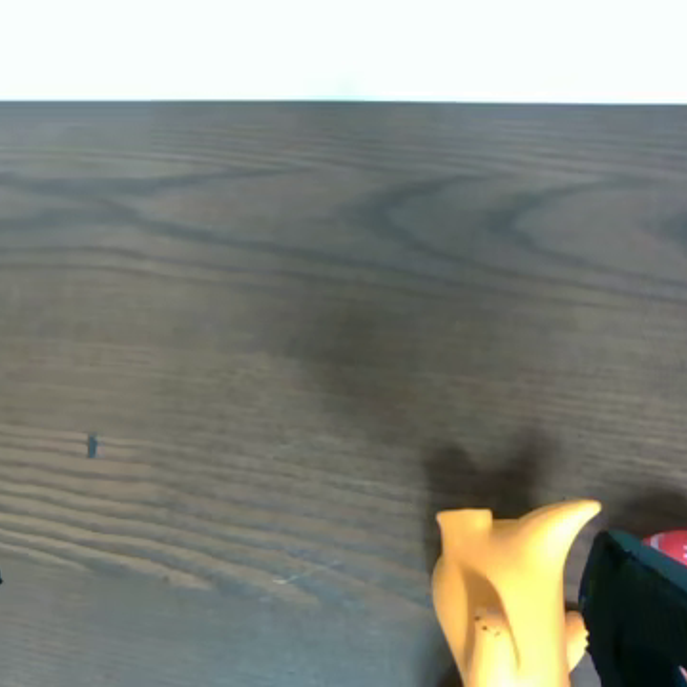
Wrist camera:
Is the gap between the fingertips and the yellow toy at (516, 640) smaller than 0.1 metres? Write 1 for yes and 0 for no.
0

